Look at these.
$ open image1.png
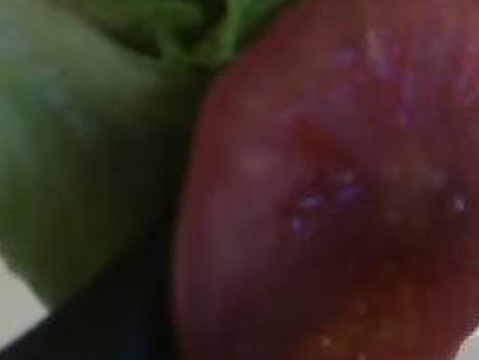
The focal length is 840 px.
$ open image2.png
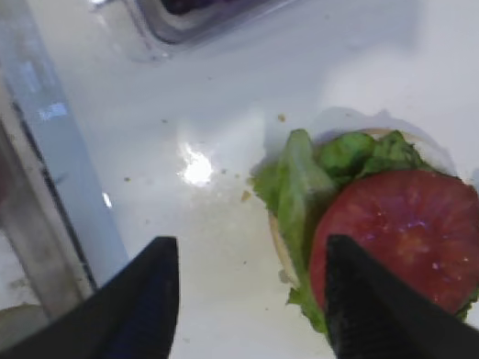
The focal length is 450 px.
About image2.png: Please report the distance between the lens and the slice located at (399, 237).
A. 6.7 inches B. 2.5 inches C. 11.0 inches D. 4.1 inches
A
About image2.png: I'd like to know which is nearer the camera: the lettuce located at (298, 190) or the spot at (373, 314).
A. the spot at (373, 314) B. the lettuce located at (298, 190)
A
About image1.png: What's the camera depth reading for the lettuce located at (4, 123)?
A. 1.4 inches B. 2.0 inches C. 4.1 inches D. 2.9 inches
C
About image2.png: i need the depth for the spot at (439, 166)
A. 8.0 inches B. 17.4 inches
A
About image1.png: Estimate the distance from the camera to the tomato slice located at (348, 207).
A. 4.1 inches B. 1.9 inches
A
